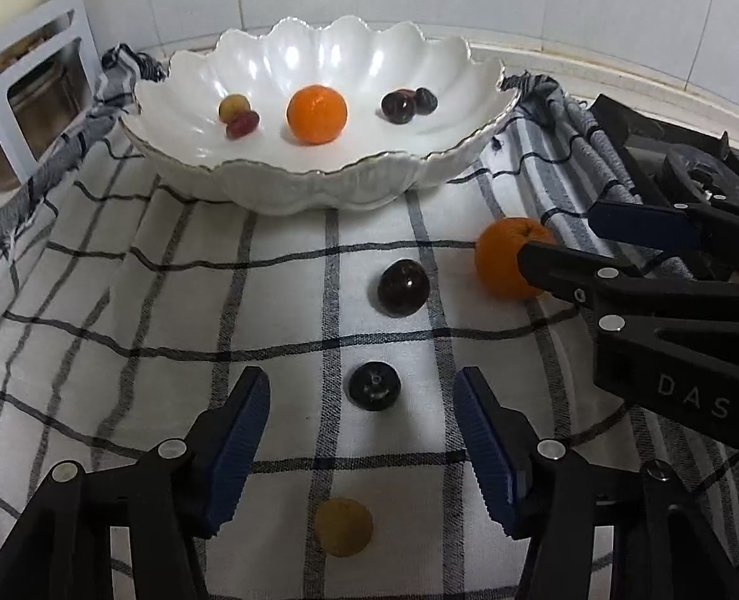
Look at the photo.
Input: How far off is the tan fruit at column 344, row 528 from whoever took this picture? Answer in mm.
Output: 122 mm
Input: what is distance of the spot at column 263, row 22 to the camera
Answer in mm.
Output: 331 mm
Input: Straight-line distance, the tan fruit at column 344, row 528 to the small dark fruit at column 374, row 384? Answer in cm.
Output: 6 cm
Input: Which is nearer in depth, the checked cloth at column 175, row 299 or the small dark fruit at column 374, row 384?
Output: the small dark fruit
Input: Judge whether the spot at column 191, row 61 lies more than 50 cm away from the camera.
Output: no
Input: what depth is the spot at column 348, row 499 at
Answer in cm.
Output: 13 cm
